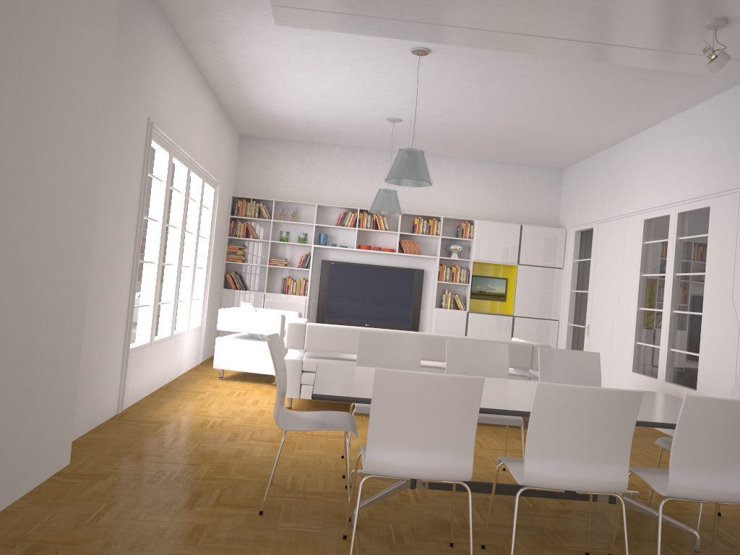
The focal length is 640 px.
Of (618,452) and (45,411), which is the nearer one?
(618,452)

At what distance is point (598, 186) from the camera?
9.19 metres

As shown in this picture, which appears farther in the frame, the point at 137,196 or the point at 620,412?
the point at 137,196

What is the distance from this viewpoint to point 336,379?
11.9 feet

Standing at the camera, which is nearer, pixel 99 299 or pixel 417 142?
pixel 99 299

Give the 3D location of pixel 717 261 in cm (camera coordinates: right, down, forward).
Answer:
(335, -2, 617)

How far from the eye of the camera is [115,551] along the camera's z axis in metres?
2.83

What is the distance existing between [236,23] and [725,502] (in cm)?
514

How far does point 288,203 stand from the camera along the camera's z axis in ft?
33.8

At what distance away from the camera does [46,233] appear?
132 inches

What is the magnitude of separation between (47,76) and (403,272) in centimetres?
753

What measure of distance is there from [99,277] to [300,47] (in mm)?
2960

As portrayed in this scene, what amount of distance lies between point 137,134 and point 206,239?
3482mm

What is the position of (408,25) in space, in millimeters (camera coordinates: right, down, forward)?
(302, -1865, 5011)

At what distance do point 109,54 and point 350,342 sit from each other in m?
3.37

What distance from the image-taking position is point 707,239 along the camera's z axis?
6461 mm

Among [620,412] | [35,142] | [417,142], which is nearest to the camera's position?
[620,412]

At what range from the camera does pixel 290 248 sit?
10317 mm

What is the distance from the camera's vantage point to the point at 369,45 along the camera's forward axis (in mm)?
5966

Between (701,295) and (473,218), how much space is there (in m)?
4.56

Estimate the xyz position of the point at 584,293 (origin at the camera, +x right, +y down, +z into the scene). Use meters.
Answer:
(3.40, 0.47, 10.12)

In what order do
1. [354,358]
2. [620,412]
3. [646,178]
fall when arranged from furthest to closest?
1. [646,178]
2. [354,358]
3. [620,412]

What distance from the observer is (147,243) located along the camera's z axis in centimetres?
597
